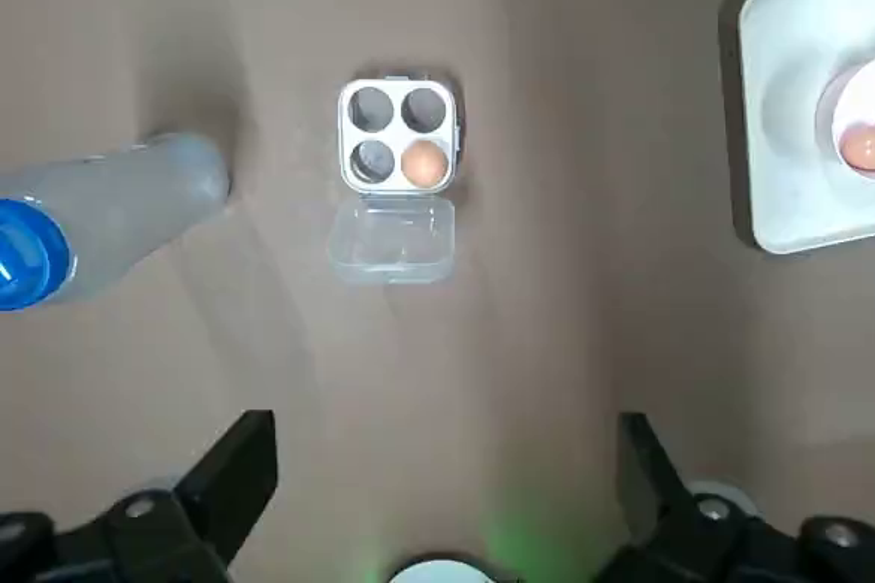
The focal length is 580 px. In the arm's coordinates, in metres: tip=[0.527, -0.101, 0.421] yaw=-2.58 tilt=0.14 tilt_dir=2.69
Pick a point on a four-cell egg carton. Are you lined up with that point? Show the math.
Four-cell egg carton: at (397, 138)
Spot straight below the gripper: (447, 185)
Error right in the image ≈ -0.044 m
Error up in the image ≈ 0.042 m
Image right, in the arm's axes = (cos(yaw), sin(yaw)) = (cos(-2.58), sin(-2.58)) = (-0.846, -0.533)
Image up, in the arm's axes = (-sin(yaw), cos(yaw)) = (0.533, -0.846)
Move = error right × image right + error up × image up = -0.044 × (-0.846, -0.533) + 0.042 × (0.533, -0.846) = (0.060, -0.012) m
Target = tip + move = (0.527, -0.101) + (0.060, -0.012) = (0.587, -0.113) m
Length of the move = √(0.060² + (-0.012)²) = 0.061 m
Lined up (within 0.02 m)? 0.061 ≥ 0.02, so no
